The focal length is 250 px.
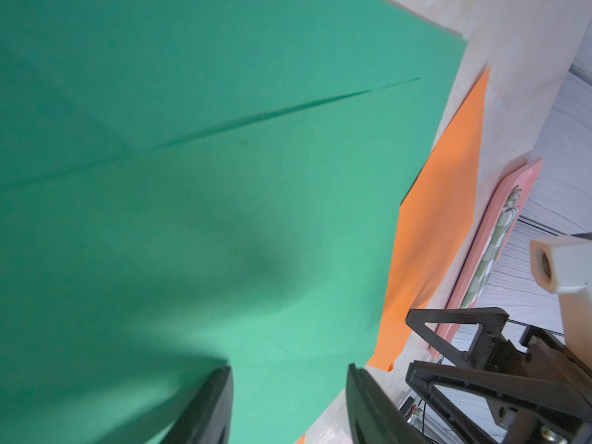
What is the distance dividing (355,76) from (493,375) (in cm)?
17.3

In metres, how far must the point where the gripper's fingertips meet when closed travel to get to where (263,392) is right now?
0.021

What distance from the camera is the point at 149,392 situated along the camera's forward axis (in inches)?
2.50

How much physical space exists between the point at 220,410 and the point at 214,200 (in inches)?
2.41

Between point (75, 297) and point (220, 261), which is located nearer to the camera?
point (75, 297)

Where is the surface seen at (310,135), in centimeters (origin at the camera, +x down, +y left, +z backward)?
(-2.4, -0.4, -7.5)

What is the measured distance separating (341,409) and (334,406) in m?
0.023

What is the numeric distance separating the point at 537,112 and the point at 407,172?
1.007 ft

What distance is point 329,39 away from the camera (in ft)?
0.224

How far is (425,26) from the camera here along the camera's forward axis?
0.095 metres

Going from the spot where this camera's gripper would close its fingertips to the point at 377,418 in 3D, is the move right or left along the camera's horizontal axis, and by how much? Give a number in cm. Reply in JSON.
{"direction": "right", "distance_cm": 2.8}

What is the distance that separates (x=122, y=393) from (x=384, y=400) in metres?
0.072

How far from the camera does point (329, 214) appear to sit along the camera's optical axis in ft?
0.310

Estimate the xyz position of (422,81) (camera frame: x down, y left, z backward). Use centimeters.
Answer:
(-5.4, -5.1, -10.8)

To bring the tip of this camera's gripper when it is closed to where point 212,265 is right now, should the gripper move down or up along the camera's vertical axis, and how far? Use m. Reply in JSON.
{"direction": "up", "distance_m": 0.043}

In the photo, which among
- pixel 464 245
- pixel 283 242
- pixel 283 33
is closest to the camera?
pixel 283 33

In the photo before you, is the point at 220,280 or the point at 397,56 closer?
the point at 220,280

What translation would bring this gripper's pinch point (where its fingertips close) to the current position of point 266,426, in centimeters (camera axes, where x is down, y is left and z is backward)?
(4.1, 0.9, -2.6)

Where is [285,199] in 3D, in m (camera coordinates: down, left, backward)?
(-0.006, 0.003, -0.076)

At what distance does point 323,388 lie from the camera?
0.504ft

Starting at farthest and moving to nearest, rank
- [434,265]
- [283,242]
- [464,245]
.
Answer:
1. [464,245]
2. [434,265]
3. [283,242]

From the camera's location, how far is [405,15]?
0.085 m

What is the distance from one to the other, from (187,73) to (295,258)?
60mm

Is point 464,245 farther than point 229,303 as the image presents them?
Yes

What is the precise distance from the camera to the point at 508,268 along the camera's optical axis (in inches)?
19.95

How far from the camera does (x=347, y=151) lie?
90 millimetres

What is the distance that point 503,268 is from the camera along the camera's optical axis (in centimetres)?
51.3
